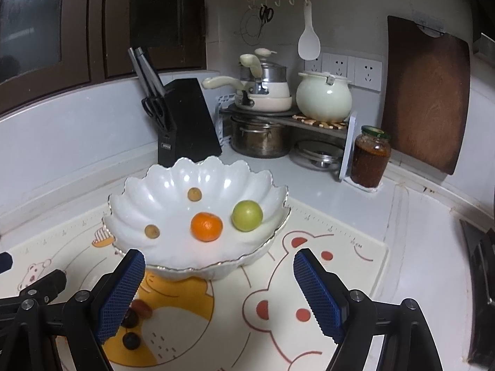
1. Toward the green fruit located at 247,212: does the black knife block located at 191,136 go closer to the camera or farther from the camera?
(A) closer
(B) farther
A
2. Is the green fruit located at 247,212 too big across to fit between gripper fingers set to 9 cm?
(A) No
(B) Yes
A
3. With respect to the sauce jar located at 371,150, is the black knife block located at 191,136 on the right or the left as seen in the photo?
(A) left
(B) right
A
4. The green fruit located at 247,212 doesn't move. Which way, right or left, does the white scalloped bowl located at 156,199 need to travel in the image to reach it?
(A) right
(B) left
A
